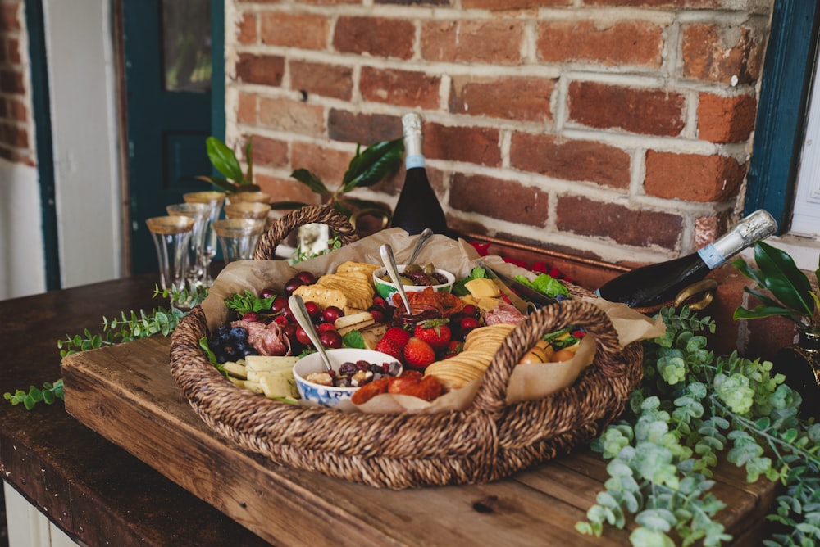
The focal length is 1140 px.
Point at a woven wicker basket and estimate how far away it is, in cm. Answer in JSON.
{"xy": [416, 436], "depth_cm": 108.2}
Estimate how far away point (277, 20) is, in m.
1.984
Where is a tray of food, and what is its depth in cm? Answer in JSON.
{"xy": [400, 379], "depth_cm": 114.3}
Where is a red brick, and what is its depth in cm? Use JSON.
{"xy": [601, 42], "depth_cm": 152.9}
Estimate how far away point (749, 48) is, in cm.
142.9
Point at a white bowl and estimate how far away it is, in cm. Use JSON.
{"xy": [335, 363], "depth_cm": 123.0}
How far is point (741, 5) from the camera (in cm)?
140.4
